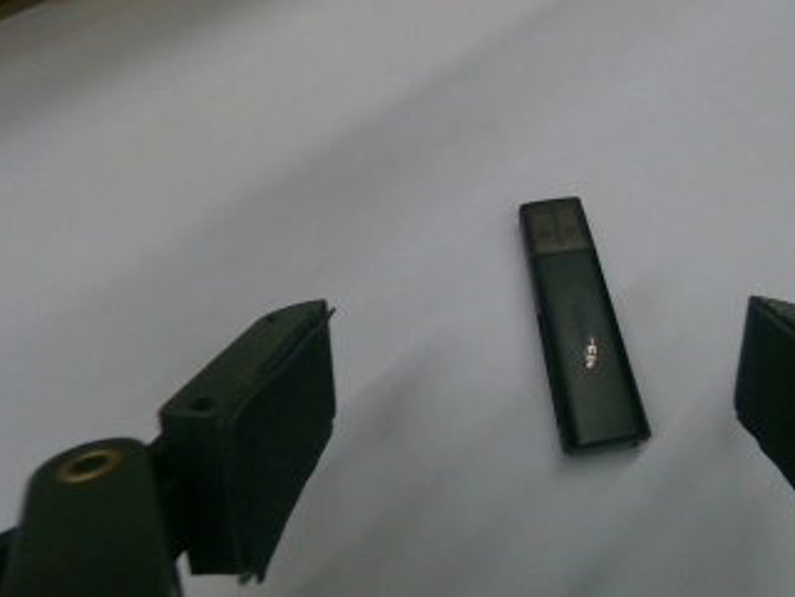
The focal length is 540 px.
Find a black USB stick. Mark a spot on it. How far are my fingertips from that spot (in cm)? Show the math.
Where the fingertips would meet: pixel (526, 334), depth: about 11.4 cm
Black USB stick: pixel (602, 419), depth: about 11.2 cm
Ahead = object depth - fingertip depth = 11.2 - 11.4 = -0.2 cm
Right of the fingertips: about 1.6 cm
Down from the fingertips: about 1.8 cm
Total distance = sqrt(ahead^2 + right^2 + down^2) = sqrt((-0.2)^2 + 1.6^2 + 1.8^2) = 2.4 cm
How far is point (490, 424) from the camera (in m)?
0.119
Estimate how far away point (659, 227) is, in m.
0.140
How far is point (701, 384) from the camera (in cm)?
12.3
